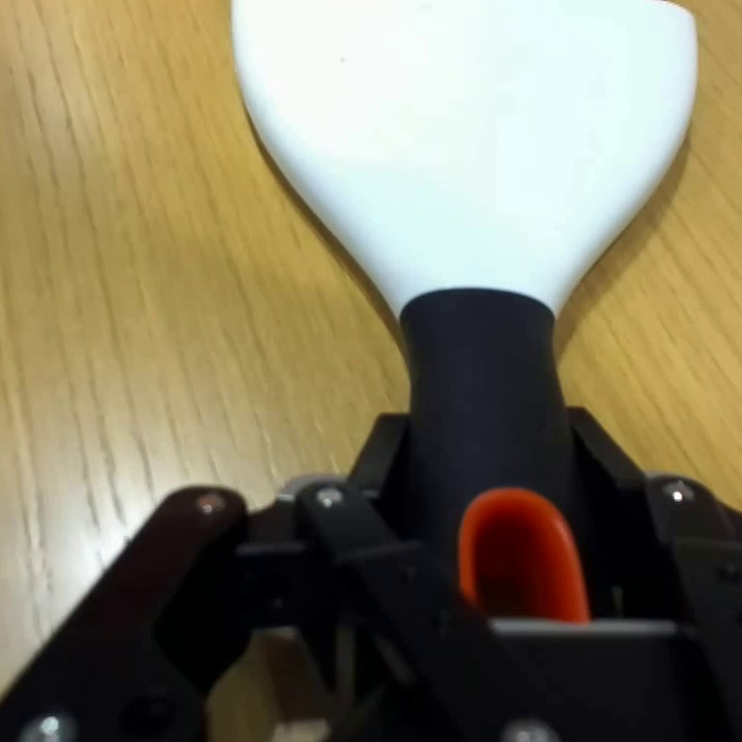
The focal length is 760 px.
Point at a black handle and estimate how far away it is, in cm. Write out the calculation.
Position in the image: (490, 420)
Edge pixels: (409, 438), (565, 412)
Size in the image = √((565 - 409)² + (438 - 412)²) = 158 px
Real size ≈ 3.2 cm
Distance = focal length · real size / size in the image = 760 · 3.2 / 158 = 15.4 cm
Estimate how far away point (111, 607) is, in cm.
9.6
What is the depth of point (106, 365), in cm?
18.4
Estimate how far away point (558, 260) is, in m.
0.181
